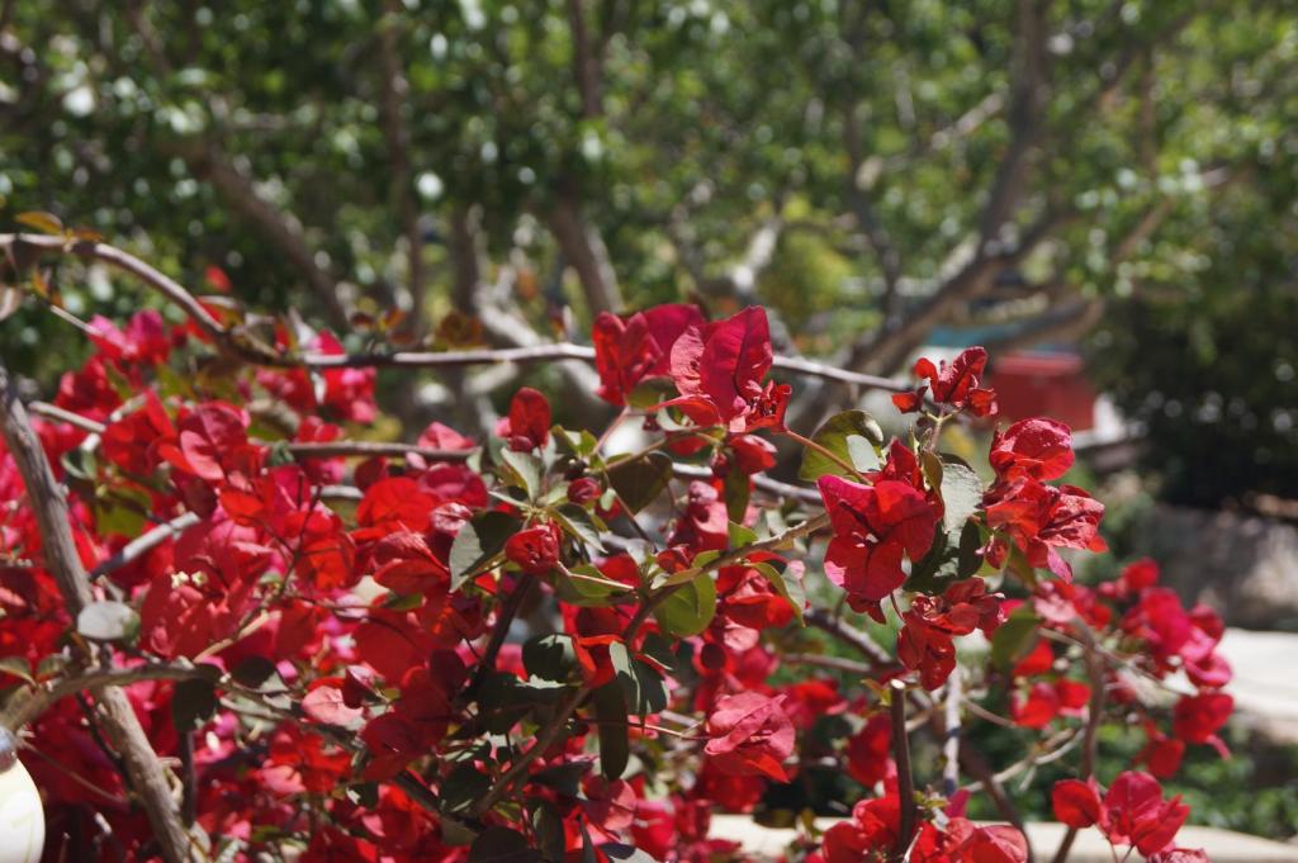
The red bract cluster at (1124, 812) and the red flower at (873, 534) differ in depth, and the closer of them is the red flower.
A straight line from the red bract cluster at (1124, 812) to the red flower at (873, 534) would be 8.5 inches long.
The green leaf at (844, 445) lies at a distance from the surface at (167, 626) of about 10.1 inches.
The nearer to the camera, of the green leaf at (844, 445) and the bare twig at (953, 733), is the green leaf.
